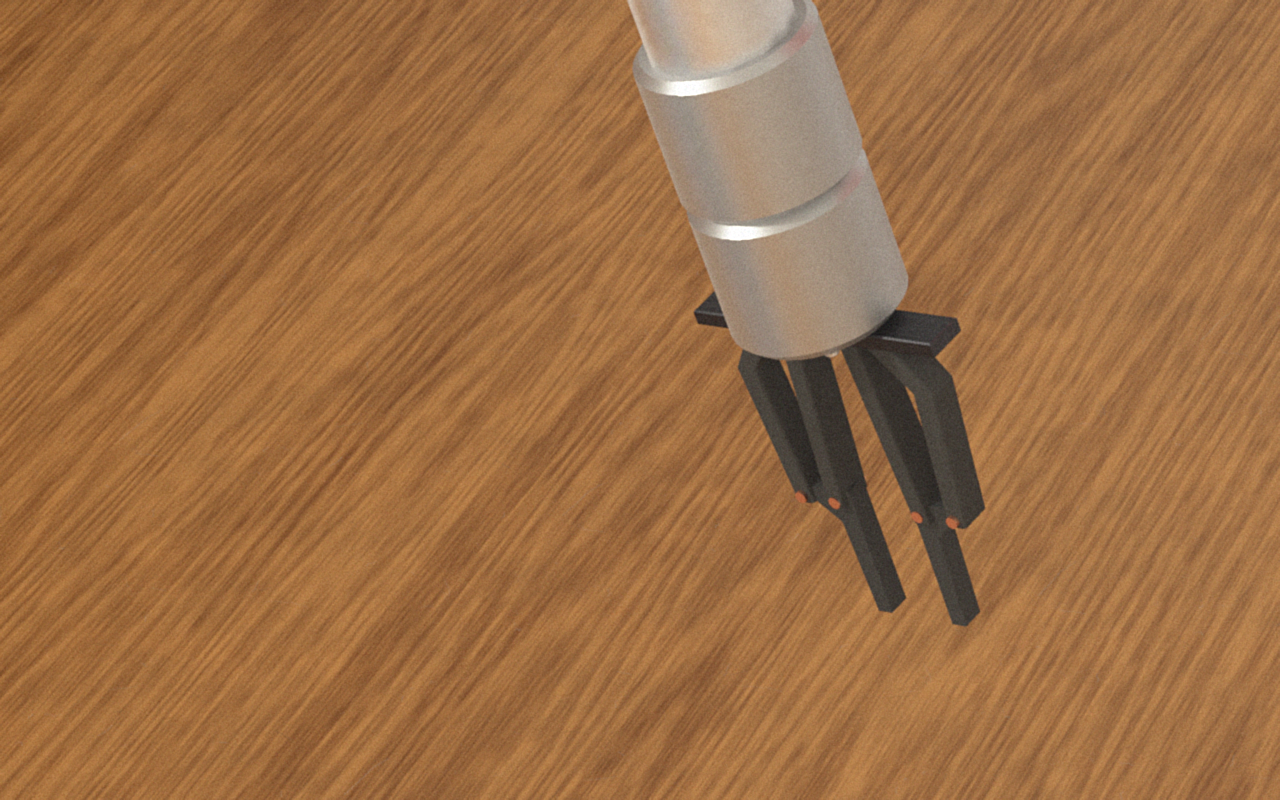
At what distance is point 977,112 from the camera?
3837 mm

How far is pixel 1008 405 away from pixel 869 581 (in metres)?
1.627

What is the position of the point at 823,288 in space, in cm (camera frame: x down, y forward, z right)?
(-3.6, 177.1, 6.0)

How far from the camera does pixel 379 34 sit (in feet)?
13.151

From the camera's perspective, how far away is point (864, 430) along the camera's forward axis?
3.481m

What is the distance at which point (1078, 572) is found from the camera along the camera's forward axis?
3.321 metres

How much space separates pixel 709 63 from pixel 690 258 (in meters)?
1.955

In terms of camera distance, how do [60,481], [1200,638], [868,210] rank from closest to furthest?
[868,210] < [1200,638] < [60,481]

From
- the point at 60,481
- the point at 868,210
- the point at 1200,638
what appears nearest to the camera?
the point at 868,210

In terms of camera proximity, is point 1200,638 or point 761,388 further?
point 1200,638

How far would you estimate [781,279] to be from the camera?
1768 millimetres

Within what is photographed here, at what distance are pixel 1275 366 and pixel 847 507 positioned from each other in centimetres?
169.0

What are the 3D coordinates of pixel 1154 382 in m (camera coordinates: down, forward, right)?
(-0.011, 3.506, 0.332)

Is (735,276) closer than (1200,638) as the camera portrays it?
Yes

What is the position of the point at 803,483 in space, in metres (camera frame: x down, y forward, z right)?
(0.029, 1.863, 0.056)

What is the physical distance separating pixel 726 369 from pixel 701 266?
0.139 meters

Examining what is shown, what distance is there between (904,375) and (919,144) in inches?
79.53

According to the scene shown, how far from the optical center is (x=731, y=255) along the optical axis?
69.69 inches

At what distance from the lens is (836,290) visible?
177.3cm

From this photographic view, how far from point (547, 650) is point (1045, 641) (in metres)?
0.301

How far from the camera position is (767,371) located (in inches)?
72.66

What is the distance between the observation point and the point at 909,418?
71.69 inches

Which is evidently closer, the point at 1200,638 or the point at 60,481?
the point at 1200,638
